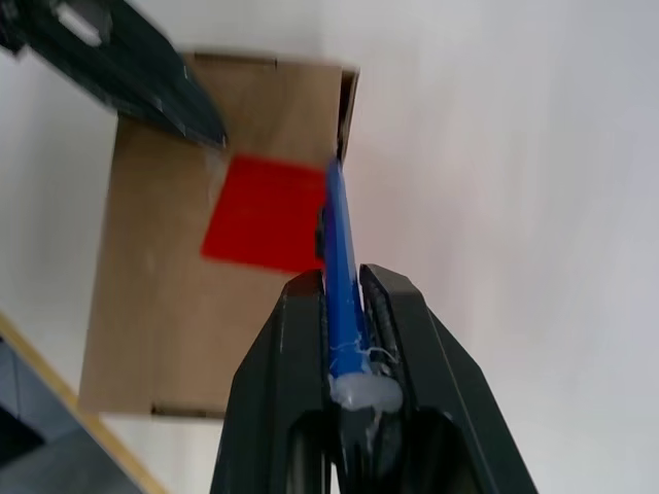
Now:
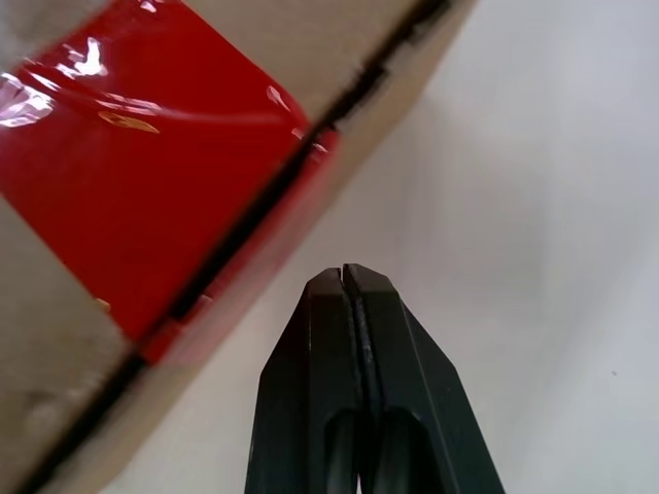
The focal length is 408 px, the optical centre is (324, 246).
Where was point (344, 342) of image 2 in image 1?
on the gripper
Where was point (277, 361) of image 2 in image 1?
on the gripper
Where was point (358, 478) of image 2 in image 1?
on the gripper
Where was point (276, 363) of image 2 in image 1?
on the gripper
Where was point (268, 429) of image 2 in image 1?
on the gripper
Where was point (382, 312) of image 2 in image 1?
on the gripper
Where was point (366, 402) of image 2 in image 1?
on the gripper
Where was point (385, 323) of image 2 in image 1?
on the gripper
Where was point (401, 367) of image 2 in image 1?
on the gripper
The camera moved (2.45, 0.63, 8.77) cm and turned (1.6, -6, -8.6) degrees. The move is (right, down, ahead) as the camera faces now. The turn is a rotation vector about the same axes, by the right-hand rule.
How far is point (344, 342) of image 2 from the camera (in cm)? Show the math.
In image 1: it moves with the camera, so can't triangulate
Depth ≈ 6.6 cm
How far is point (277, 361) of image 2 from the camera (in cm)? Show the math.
In image 1: it moves with the camera, so can't triangulate
Depth ≈ 6.5 cm
